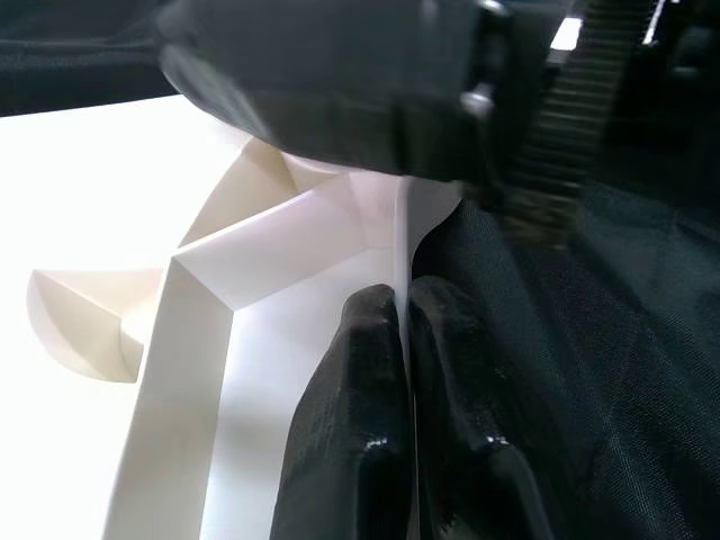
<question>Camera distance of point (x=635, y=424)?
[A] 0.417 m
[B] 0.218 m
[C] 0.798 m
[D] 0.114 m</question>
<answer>D</answer>
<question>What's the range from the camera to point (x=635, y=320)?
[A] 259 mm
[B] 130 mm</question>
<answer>B</answer>
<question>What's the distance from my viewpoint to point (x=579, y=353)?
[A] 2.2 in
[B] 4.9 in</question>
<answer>B</answer>
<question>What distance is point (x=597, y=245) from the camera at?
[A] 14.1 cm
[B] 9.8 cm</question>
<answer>A</answer>
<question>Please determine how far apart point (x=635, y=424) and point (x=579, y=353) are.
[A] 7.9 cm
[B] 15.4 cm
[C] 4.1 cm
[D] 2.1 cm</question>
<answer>D</answer>
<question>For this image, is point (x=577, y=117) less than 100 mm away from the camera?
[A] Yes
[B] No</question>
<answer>A</answer>
